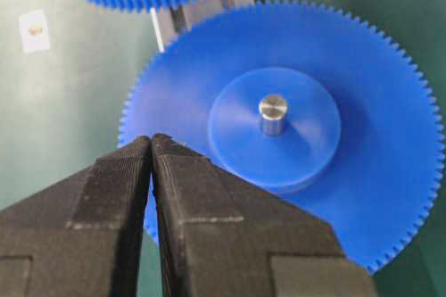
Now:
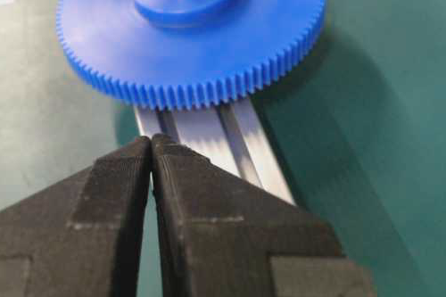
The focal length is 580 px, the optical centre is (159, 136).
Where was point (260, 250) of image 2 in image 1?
on the gripper
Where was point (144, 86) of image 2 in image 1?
hidden
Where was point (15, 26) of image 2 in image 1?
[55, 88]
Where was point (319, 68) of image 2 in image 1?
hidden
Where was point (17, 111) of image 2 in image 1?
hidden
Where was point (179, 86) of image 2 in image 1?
hidden
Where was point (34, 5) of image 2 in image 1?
[74, 57]
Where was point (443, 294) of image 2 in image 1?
out of view
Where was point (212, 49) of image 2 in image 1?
hidden
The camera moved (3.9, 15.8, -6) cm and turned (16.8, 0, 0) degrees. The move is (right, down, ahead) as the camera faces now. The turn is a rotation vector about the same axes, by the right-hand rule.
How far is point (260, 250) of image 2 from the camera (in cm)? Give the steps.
Same point in image 1: it moves with the camera, so can't triangulate
Estimated depth ≈ 7.7 cm
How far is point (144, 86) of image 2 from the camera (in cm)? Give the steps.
Same point in image 1: hidden, so can't triangulate
Estimated depth ≈ 28.4 cm
